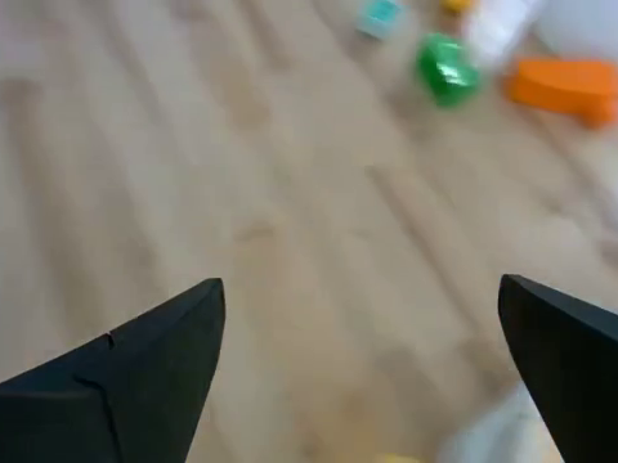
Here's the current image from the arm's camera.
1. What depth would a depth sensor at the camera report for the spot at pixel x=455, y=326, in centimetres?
30 centimeters
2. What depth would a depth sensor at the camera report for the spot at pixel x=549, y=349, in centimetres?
8 centimeters
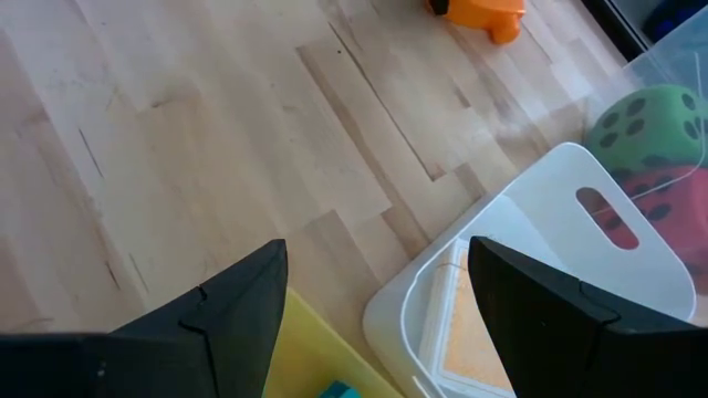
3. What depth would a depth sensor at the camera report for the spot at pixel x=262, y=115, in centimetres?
27 centimeters
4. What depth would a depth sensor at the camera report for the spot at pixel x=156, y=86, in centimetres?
25 centimeters
